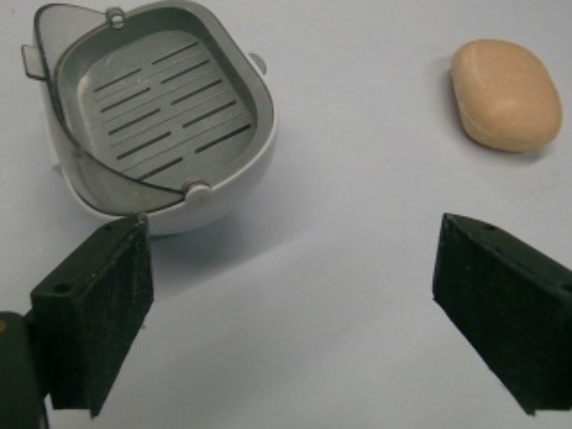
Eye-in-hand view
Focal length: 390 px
Query: To swap the places of the tan soap bar and the grey slotted insert, which way in the image must the grey slotted insert move, right or left? Format: JSON
Result: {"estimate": "right"}
Query: Suppose the grey slotted insert and a cup placed at the exact middle of the image trade positions. Which way does the grey slotted insert travel, right or left? Format: JSON
Result: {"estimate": "right"}
Query: Between saying the tan soap bar is on the photo's right and saying it is on the photo's left, which is the mistake, the first or the second? Format: JSON
Result: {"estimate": "the second"}
